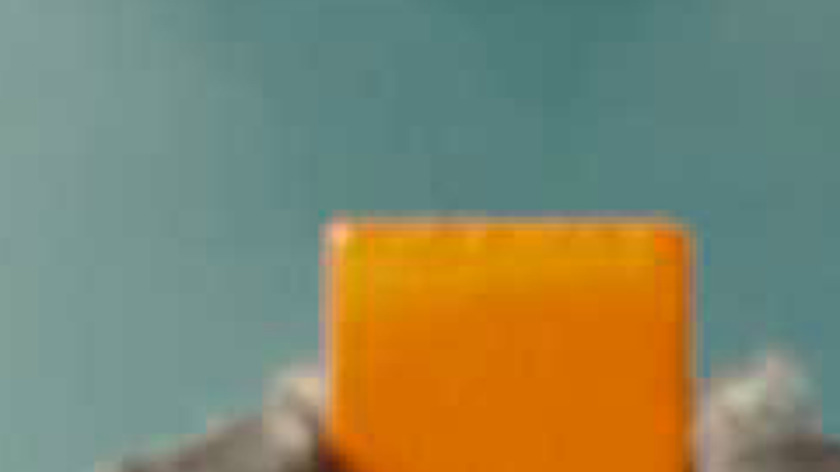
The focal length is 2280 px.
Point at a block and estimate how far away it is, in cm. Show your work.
Position in the image: (505, 400)
Edges: (327, 407), (694, 407)
Span in the image = 694 − 327 = 367 px
Real span ≈ 2.3 cm
Depth = focal length × real span / span in the image = 2280 × 2.3 / 367 = 14.3 cm
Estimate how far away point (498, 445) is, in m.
0.143
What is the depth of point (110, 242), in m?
0.302
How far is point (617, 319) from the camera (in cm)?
14.3
